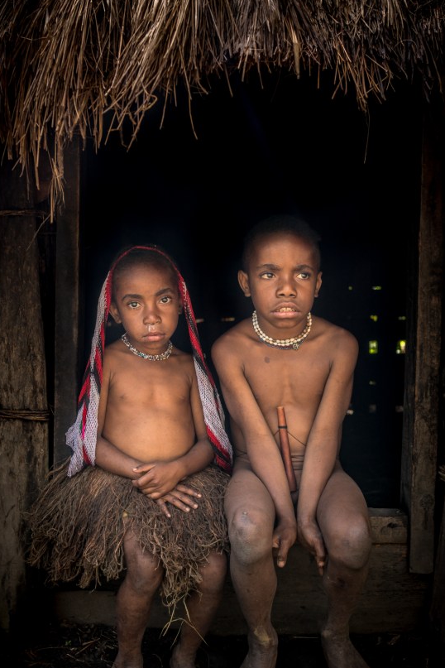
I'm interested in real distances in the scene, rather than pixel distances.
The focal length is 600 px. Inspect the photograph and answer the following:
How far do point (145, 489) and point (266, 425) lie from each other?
22.5 inches

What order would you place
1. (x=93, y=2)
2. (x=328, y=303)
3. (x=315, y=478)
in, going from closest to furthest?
(x=93, y=2) < (x=315, y=478) < (x=328, y=303)

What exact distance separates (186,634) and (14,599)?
89cm

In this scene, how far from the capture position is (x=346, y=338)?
2.67m

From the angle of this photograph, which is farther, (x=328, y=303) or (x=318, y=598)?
(x=328, y=303)

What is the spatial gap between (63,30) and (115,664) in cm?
236

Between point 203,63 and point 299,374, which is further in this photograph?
point 299,374

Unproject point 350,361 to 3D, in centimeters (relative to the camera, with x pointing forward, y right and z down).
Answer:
(264, 56, 12)

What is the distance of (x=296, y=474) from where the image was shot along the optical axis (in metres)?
2.65

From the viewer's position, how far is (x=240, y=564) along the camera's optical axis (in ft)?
7.25

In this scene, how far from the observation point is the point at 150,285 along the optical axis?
8.58 feet

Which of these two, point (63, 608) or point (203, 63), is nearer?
point (203, 63)

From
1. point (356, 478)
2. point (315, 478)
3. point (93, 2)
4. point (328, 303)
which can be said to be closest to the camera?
point (93, 2)

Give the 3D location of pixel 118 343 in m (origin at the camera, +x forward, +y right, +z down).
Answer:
(2.78, -0.48, 0.05)

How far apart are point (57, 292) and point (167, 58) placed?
1.17 metres

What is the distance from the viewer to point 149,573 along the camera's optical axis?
89.2 inches

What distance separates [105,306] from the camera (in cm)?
264

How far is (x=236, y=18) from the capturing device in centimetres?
203

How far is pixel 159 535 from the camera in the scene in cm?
229

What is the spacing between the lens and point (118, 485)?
248 cm

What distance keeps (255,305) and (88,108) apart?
1.06 metres

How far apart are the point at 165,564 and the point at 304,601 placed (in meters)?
0.85

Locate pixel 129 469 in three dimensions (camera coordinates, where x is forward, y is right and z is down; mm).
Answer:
(2489, -387, 565)
